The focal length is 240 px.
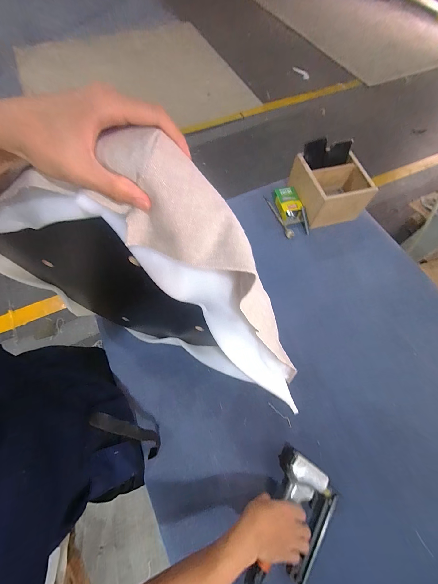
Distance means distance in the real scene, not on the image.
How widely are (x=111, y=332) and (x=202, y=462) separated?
39.8cm

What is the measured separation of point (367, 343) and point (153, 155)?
0.71 meters

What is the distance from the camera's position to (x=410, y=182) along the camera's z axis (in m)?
1.95

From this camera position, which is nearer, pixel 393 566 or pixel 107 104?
pixel 107 104

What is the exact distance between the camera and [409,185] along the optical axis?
1953mm

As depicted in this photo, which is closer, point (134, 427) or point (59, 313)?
point (134, 427)

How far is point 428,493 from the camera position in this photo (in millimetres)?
549

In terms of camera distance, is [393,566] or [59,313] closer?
[393,566]

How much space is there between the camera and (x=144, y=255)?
26.2cm

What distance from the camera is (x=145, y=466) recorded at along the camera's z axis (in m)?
0.55

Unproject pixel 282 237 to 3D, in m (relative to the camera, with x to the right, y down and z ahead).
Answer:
(0.219, -0.187, 0.812)

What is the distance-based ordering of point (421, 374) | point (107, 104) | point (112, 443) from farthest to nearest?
point (421, 374) → point (112, 443) → point (107, 104)

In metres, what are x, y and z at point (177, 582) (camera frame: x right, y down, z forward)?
(-0.057, 0.399, 0.325)

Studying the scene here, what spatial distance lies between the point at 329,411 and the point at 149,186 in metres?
0.65

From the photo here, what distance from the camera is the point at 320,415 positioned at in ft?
1.95

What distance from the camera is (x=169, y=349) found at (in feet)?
2.20

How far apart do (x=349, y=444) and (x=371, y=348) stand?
0.25m

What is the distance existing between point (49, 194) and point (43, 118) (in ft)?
0.27

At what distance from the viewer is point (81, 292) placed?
0.58 metres

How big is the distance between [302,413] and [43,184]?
0.67 metres

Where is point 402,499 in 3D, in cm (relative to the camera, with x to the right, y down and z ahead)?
(43.0, 48.5, 55.3)

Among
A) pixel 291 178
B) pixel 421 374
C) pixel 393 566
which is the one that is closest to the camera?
pixel 393 566

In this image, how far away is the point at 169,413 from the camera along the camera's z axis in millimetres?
603
